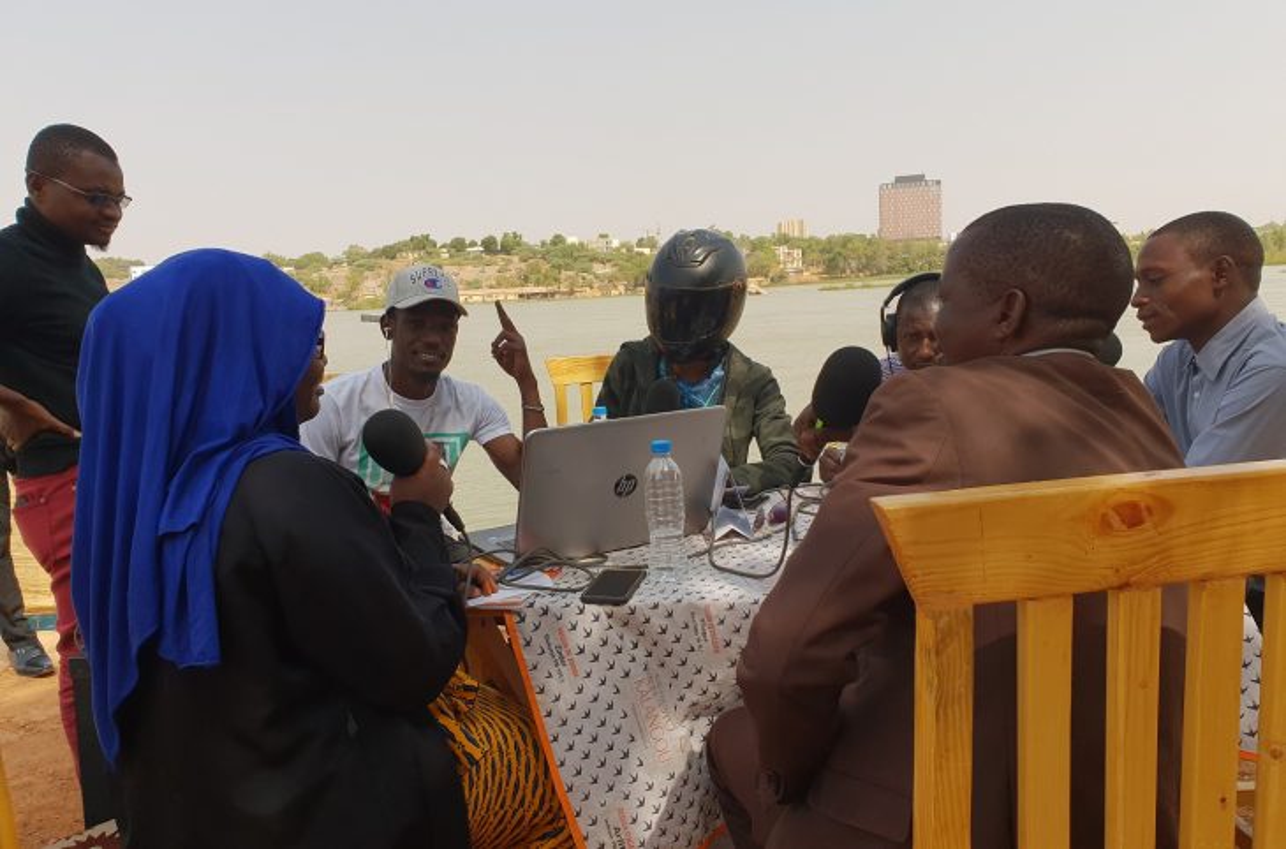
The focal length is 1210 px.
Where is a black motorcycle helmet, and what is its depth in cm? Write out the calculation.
Location: (694, 295)
Opposite edges: (684, 361), (705, 231)
Size in pixels = sqrt((705 - 684)^2 + (361 - 231)^2) = 132 px
Physical size ≈ 32.8 cm
Depth = focal length * physical size / size in pixels = 1210 * 32.8 / 132 = 300.7 cm
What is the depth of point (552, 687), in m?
1.915
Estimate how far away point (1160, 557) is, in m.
1.317
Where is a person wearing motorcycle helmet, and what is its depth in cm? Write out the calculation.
Location: (707, 360)
Opposite edges: (657, 251), (763, 490)
Size in pixels = sqrt((763 - 657)^2 + (490 - 251)^2) = 261 px
Physical size ≈ 65.0 cm
Depth = focal length * physical size / size in pixels = 1210 * 65.0 / 261 = 301.3 cm
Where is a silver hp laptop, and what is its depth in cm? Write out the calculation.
Location: (612, 479)
Opposite edges: (518, 515), (723, 437)
Size in pixels = sqrt((723 - 518)^2 + (515 - 437)^2) = 219 px
Physical size ≈ 37.7 cm
Depth = focal length * physical size / size in pixels = 1210 * 37.7 / 219 = 208.3 cm
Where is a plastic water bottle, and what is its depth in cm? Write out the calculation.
Location: (665, 508)
Opposite edges: (661, 439), (668, 568)
Size in pixels = sqrt((668 - 661)^2 + (568 - 439)^2) = 129 px
Physical size ≈ 23.3 cm
Depth = focal length * physical size / size in pixels = 1210 * 23.3 / 129 = 218.6 cm
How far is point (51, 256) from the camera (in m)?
2.816
